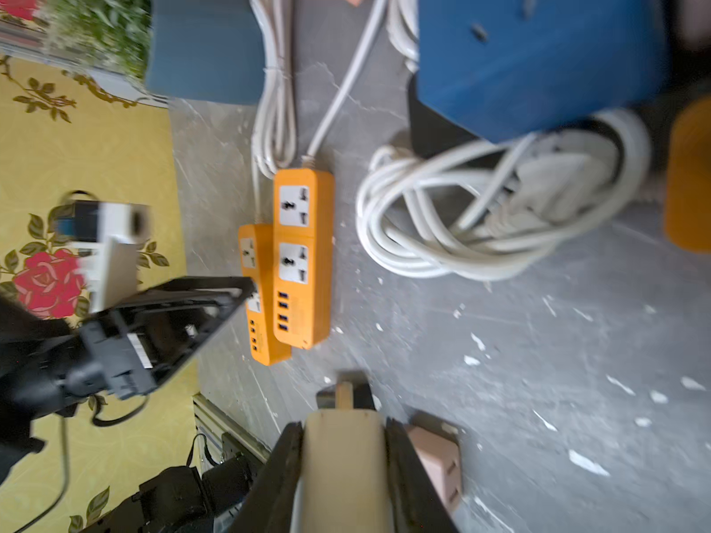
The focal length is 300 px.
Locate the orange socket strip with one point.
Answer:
(303, 259)

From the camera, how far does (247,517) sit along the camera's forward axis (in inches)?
2.35

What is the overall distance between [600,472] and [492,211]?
0.460 feet

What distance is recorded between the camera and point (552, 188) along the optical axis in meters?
0.142

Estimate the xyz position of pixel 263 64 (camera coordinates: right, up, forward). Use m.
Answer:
(-0.100, 0.204, 0.318)

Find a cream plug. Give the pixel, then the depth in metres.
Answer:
(340, 465), 0.078 metres

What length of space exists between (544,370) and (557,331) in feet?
0.077

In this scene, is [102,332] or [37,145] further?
[37,145]

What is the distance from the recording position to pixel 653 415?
0.494 feet

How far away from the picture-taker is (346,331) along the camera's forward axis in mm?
295

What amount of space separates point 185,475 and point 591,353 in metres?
0.498

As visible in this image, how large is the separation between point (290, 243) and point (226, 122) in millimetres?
287

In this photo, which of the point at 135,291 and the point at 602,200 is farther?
the point at 135,291

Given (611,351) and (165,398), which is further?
(165,398)

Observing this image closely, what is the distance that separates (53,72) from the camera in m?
0.526

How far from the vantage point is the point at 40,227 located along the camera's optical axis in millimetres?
523

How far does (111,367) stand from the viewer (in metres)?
0.190

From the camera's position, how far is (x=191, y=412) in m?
0.700

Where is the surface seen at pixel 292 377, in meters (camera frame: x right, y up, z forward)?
(-0.079, -0.130, 0.369)
